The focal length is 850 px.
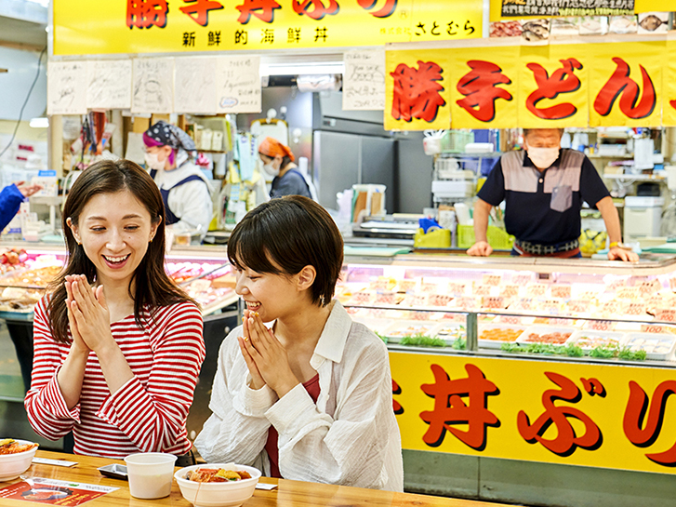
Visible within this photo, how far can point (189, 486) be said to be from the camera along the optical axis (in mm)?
1811

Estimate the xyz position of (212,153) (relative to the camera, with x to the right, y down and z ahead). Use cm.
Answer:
(-128, -102, 874)

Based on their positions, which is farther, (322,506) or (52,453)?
(52,453)

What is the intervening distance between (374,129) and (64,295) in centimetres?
925

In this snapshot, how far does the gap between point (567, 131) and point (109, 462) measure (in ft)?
25.7

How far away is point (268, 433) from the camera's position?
222cm

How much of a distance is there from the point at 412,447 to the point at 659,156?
6.05 m

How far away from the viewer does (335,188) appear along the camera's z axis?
34.9ft

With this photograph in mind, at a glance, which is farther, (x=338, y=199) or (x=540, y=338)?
(x=338, y=199)

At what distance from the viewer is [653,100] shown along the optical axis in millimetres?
5031

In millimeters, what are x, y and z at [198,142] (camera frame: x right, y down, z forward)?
(-1359, -1080, 8386)

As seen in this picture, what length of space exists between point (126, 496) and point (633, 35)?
168 inches

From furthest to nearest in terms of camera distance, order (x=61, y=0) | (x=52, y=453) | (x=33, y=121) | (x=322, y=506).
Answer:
(x=33, y=121)
(x=61, y=0)
(x=52, y=453)
(x=322, y=506)

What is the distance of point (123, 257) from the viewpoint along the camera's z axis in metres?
2.41

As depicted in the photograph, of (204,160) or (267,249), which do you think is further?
(204,160)

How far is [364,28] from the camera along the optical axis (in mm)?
5709

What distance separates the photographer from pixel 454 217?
7.90 meters

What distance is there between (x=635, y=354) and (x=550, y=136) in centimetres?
187

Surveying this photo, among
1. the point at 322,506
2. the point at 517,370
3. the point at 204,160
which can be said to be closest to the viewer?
the point at 322,506

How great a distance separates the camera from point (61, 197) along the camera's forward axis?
284 inches

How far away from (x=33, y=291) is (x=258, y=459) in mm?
3359

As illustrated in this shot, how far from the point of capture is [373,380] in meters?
2.12

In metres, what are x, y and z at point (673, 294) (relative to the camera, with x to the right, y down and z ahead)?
(1.79, 0.22, 4.46)
